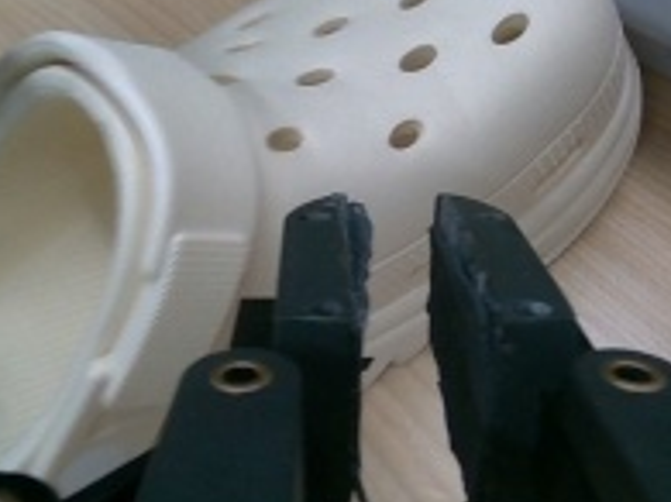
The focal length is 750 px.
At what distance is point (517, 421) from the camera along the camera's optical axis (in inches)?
3.11

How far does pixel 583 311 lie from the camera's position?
0.198 meters

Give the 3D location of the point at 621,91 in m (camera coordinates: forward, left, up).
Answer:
(0.189, -0.073, 0.041)

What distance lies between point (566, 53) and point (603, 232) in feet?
0.201

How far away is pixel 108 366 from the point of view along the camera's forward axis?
134 millimetres

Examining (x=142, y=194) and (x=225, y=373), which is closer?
(x=225, y=373)

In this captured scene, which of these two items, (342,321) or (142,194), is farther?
(142,194)

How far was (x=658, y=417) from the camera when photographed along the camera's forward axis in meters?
0.067

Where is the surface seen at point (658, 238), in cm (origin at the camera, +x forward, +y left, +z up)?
(20.2, -8.7, 0.3)

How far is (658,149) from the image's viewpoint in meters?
0.215

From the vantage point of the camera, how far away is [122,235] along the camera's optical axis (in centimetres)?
12.8

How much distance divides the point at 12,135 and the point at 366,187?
84 mm

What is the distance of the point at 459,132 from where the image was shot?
0.527 feet

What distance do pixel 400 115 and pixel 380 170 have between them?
1.4 centimetres

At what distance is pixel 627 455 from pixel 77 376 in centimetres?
10.2

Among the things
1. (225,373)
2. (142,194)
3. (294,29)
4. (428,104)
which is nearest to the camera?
(225,373)

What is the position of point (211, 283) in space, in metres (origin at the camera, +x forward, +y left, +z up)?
(0.135, 0.022, -0.006)

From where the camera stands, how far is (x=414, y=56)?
0.558ft

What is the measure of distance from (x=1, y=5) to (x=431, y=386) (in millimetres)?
268

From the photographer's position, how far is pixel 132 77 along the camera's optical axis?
0.436 feet

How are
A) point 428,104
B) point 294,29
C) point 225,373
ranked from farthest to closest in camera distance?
1. point 294,29
2. point 428,104
3. point 225,373

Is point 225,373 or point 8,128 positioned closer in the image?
point 225,373
